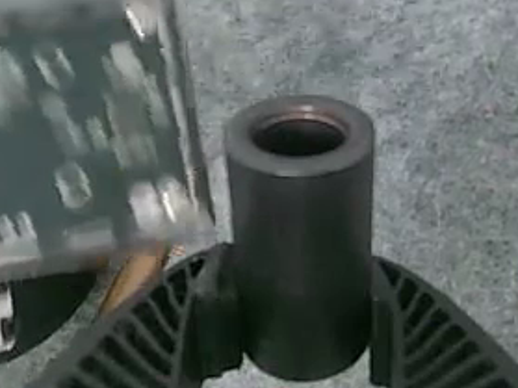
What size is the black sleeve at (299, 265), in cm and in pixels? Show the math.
Real span: about 4.2 cm
Opposite edges: (299, 97), (299, 381)
Span in the image = 381 - 97 = 284 px
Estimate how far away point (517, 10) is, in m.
0.249
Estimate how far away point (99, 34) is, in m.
0.123
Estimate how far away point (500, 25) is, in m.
0.248
